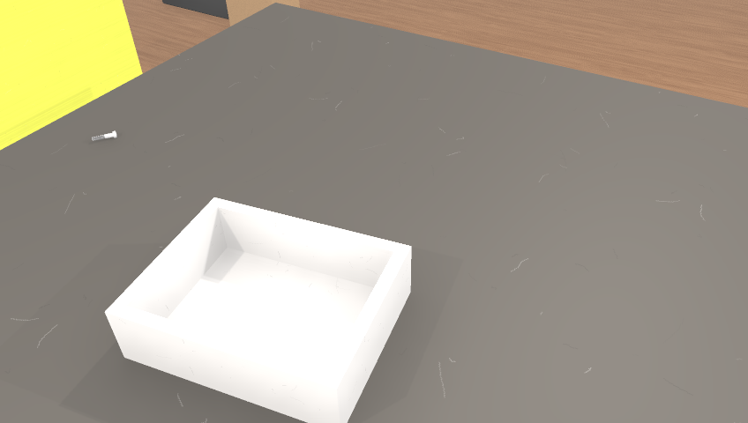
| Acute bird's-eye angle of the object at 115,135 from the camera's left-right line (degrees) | 22 |
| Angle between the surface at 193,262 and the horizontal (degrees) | 90 |
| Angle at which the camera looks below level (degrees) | 39 |
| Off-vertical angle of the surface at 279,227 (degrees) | 1 |
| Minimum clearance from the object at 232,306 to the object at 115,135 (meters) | 0.144 |
